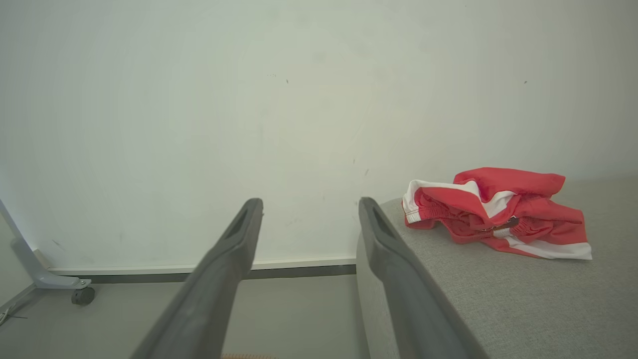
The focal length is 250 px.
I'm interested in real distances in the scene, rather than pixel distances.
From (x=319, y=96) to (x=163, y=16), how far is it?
387 mm

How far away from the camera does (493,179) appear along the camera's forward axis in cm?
33.4

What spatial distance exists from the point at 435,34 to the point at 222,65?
0.482 meters

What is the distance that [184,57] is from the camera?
1.813 feet

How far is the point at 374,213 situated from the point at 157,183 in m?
0.758

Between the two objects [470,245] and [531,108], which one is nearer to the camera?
[470,245]

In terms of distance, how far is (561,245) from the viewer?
0.284m

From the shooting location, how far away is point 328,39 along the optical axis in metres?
0.526

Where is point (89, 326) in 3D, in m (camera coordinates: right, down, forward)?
(-0.679, 0.378, 0.680)

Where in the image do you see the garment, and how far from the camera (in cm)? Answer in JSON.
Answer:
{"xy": [498, 212], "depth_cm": 30.6}

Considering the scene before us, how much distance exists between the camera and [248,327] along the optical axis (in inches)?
25.64

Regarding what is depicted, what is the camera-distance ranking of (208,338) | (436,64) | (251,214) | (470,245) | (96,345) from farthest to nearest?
(96,345) → (436,64) → (470,245) → (251,214) → (208,338)

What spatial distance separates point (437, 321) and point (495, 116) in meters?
0.690

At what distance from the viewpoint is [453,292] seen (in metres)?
0.284

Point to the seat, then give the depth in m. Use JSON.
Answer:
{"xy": [523, 299], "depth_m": 0.249}

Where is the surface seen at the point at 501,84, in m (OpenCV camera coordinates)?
(0.421, -0.266, 0.540)

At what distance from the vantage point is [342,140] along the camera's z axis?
2.012ft

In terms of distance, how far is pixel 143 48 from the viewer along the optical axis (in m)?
0.546

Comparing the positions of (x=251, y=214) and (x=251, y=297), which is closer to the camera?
(x=251, y=214)
